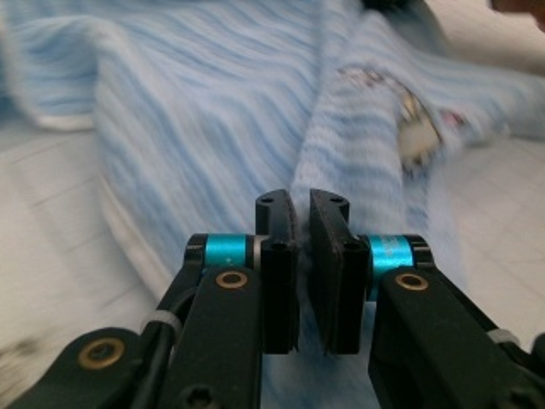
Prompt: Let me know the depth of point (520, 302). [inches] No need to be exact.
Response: 5

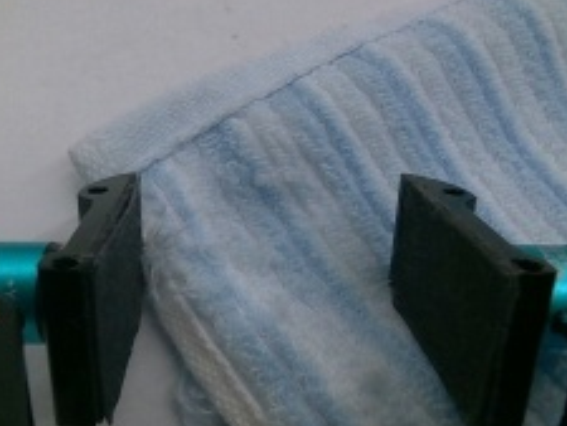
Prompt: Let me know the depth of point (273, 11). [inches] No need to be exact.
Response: 6

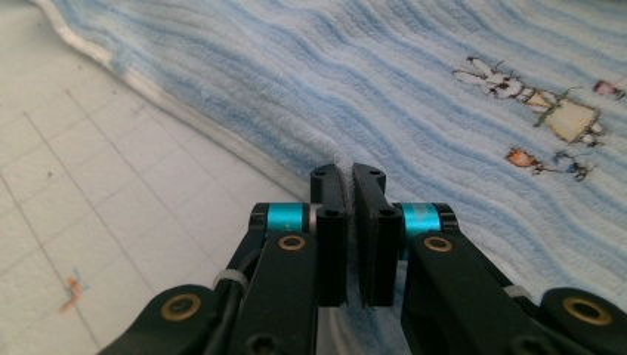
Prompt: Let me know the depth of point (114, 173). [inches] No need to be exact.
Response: 5

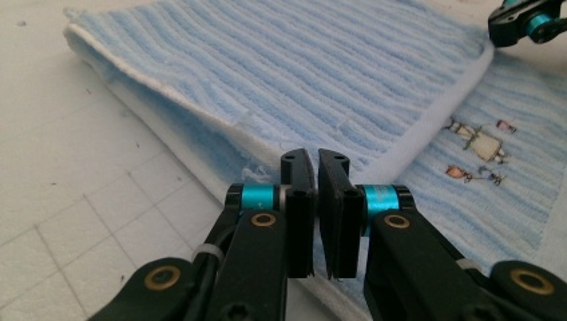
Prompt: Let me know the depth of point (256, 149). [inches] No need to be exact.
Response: 5

